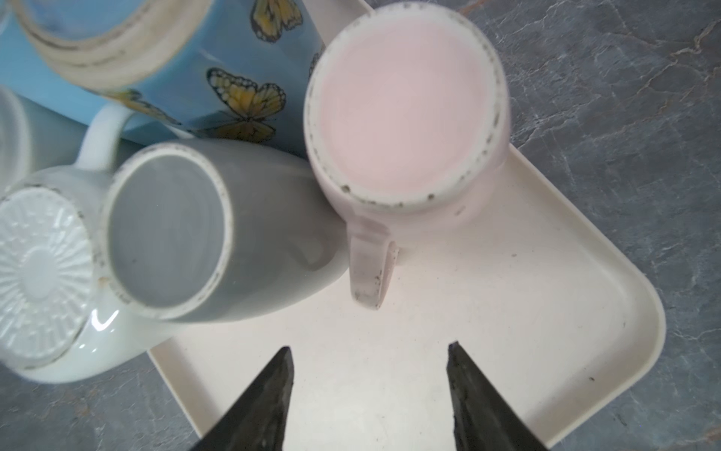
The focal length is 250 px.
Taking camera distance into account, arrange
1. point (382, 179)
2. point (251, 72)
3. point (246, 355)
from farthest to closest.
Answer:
1. point (246, 355)
2. point (251, 72)
3. point (382, 179)

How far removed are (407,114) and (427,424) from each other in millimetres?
173

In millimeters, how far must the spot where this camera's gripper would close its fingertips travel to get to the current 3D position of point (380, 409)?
94

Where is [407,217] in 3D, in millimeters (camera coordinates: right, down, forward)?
(11, 0, 67)

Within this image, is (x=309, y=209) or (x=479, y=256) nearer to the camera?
(x=309, y=209)

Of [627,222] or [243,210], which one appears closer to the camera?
[243,210]

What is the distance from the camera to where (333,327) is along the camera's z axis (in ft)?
0.567

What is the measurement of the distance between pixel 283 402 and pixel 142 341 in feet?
0.279

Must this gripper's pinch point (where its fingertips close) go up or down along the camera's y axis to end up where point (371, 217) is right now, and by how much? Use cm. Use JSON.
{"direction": "up", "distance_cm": 5.1}

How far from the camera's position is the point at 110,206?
0.084 meters

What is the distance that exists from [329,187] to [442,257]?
0.112 m

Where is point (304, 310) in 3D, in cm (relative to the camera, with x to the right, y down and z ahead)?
(-4.3, 6.0, 17.8)

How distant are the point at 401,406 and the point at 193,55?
0.193m

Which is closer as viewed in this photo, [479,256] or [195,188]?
[195,188]

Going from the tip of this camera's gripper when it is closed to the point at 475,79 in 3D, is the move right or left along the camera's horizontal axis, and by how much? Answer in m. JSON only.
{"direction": "right", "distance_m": 0.027}

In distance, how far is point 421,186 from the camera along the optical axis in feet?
0.211

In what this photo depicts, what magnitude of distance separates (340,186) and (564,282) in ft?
0.492

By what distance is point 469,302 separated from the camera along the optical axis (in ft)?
0.512

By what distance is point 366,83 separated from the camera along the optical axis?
0.229ft

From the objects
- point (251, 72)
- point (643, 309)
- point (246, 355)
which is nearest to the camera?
point (251, 72)

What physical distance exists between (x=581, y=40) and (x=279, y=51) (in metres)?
0.176

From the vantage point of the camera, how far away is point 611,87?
0.486ft

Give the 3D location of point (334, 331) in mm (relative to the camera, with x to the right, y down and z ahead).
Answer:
(-21, 71, 173)

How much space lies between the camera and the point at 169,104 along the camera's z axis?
0.283 ft

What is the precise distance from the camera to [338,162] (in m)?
0.070

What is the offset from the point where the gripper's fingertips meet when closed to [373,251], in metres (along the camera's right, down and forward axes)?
(0.002, -0.041, -0.009)

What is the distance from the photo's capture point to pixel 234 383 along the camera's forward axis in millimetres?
186
